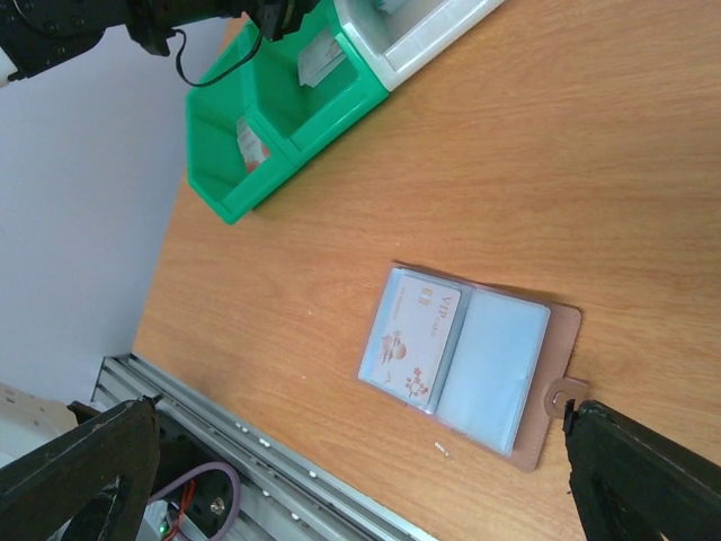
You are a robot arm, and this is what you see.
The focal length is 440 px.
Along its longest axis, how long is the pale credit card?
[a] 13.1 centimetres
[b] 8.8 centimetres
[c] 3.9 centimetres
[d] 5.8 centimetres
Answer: [b]
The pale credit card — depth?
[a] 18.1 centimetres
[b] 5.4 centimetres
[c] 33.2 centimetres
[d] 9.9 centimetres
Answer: [c]
